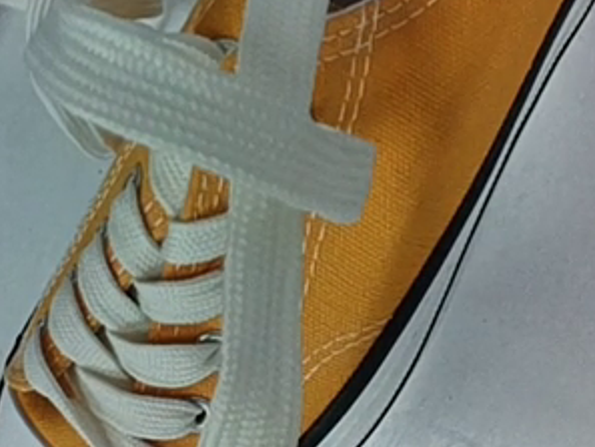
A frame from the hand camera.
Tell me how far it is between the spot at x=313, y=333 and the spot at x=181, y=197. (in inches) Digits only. 1.6
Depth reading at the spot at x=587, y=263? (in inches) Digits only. 6.0
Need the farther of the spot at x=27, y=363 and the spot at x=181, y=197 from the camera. spot at x=27, y=363
